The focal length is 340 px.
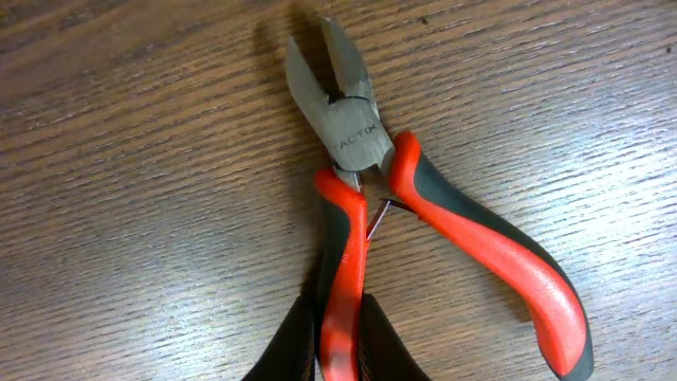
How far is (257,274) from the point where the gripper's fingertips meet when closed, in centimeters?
2.4

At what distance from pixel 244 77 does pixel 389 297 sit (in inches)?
2.71

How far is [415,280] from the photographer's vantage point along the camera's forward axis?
0.096m

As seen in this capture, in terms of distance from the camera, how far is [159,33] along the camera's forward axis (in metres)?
0.072

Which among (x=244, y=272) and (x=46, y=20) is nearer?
(x=46, y=20)

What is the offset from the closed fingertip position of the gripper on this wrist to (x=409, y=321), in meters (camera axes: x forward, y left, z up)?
(0.005, -0.022, -0.004)

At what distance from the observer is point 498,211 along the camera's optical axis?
0.089 m

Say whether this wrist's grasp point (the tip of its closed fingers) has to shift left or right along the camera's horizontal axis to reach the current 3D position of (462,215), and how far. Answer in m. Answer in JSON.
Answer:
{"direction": "right", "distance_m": 0.030}

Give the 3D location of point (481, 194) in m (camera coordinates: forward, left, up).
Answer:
(0.087, -0.036, -0.001)

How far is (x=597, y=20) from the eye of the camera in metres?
0.074

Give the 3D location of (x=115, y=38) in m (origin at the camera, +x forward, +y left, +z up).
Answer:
(0.072, 0.047, 0.032)

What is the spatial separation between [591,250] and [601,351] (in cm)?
3.9

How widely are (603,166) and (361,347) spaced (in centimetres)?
7.5

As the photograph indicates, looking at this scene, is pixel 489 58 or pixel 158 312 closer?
pixel 489 58

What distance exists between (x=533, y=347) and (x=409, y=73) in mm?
93

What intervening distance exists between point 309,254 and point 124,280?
51 millimetres

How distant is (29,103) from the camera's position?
0.248 ft

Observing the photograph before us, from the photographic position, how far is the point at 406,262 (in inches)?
3.68

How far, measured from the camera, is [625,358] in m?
0.110

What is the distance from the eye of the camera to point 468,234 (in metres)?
0.082

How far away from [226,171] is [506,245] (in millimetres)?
69

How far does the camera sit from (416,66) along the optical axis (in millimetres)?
76

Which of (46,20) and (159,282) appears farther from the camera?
(159,282)

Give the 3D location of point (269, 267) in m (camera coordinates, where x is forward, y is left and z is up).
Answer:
(0.093, 0.019, -0.020)

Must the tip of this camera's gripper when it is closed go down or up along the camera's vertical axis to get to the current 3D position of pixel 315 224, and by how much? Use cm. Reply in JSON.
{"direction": "up", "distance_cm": 2.5}
